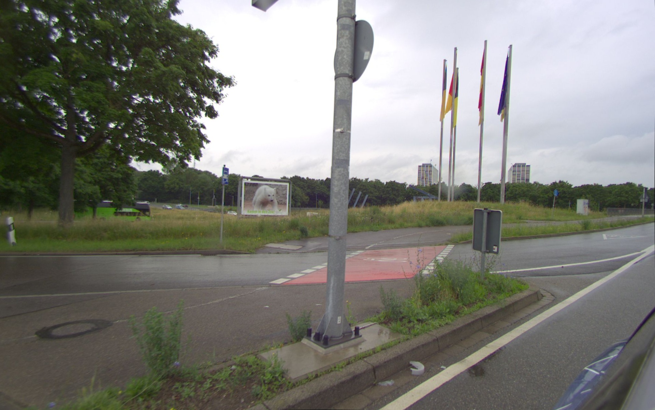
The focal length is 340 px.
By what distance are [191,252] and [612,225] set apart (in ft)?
93.5

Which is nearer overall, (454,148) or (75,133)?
(75,133)

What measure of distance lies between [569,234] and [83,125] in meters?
28.9

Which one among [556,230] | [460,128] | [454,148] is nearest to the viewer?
[556,230]

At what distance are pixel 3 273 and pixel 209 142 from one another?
1209cm

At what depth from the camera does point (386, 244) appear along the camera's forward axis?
1444 centimetres

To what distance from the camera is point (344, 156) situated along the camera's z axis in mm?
3281

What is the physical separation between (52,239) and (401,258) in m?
14.5

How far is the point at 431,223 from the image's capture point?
70.0 ft

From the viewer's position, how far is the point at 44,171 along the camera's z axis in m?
21.0

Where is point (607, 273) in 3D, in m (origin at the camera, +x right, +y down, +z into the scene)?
(6.42, 1.57, 7.64)

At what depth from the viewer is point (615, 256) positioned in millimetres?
10182

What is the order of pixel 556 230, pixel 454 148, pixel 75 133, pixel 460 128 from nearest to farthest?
pixel 75 133 → pixel 556 230 → pixel 460 128 → pixel 454 148

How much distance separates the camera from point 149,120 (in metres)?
15.6

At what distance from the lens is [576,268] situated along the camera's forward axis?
8314mm

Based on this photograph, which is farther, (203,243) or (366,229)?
(366,229)

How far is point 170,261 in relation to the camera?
956 cm

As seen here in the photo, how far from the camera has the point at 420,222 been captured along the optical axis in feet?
68.4

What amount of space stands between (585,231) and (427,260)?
54.5 ft

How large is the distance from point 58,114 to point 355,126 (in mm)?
22633

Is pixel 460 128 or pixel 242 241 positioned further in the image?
pixel 460 128

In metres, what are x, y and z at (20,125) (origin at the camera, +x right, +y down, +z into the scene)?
(-15.29, -3.67, 17.13)

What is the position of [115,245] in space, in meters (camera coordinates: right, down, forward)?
(-7.28, 1.51, 11.90)
